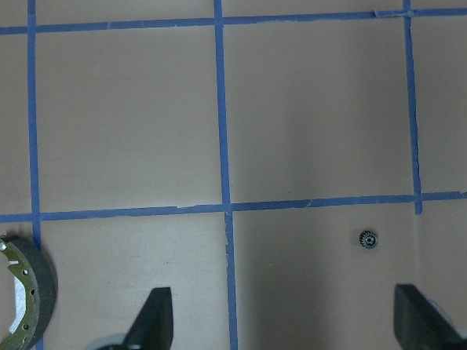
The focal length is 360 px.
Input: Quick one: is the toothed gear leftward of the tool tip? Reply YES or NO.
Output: NO
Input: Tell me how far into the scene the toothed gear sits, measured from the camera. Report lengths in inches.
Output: 18.1 in
